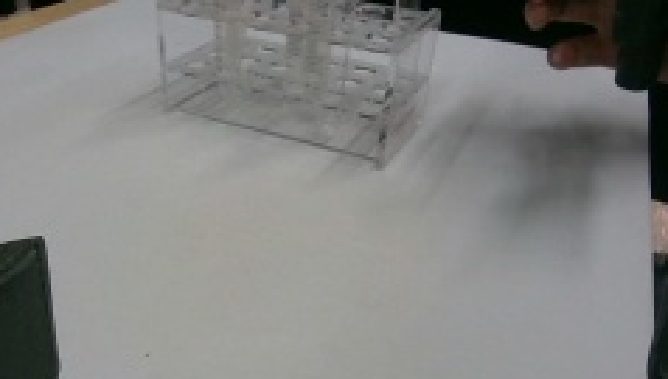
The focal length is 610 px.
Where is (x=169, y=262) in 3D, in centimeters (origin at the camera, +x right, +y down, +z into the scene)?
(-7.4, 3.3, 26.7)

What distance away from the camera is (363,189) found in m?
0.34

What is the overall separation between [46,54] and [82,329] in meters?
0.33

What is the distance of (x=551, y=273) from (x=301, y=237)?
0.384ft

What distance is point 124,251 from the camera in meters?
0.27

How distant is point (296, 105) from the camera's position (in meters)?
0.38

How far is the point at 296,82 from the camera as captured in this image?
0.37 metres

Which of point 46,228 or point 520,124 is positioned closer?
point 46,228

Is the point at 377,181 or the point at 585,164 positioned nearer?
the point at 377,181

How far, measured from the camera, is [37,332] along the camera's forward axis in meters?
0.07

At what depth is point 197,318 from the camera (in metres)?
0.24

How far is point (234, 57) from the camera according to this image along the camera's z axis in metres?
0.37

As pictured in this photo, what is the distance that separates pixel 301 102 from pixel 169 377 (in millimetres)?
205

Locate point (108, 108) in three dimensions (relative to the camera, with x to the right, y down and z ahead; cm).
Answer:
(-15.0, -5.4, 40.1)

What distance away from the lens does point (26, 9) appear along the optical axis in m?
2.62

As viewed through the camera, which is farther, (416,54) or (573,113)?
(573,113)

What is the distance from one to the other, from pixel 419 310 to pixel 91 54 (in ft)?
1.19
